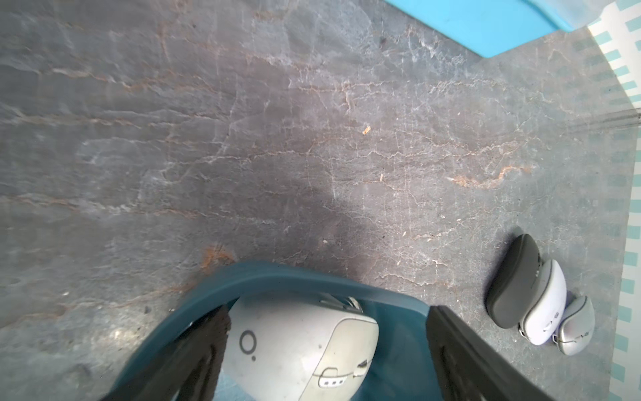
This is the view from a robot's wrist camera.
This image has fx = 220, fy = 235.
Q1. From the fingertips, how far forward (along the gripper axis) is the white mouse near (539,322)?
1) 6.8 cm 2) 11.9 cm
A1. 2)

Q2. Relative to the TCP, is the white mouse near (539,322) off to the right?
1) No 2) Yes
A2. 2)

